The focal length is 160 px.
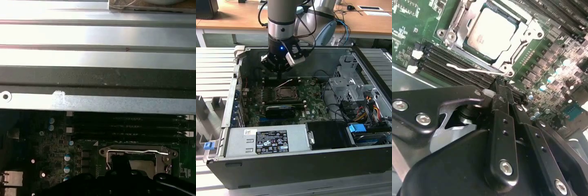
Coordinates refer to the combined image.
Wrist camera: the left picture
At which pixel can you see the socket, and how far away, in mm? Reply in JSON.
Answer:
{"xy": [137, 156], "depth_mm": 204}

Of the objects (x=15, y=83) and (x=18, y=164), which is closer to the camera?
(x=15, y=83)

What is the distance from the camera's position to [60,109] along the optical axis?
2.73 inches

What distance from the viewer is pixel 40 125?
22.2cm

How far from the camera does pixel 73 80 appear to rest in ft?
0.22

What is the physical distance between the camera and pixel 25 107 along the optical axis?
0.07 meters

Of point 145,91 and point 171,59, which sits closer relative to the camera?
point 145,91

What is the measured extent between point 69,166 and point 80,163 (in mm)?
14

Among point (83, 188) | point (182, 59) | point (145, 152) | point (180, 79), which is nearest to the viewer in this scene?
point (180, 79)

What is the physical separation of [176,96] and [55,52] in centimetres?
22.4

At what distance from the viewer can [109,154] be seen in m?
0.21

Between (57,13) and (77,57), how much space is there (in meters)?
0.08

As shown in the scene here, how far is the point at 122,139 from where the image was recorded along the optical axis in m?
0.21

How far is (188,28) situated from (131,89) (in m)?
0.23

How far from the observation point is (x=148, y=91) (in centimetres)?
6.6

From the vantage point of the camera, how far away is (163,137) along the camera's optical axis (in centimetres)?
20.4

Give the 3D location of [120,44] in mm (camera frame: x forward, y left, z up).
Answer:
(245, -35, 81)

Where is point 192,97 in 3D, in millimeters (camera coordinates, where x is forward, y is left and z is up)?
(64, -39, 0)
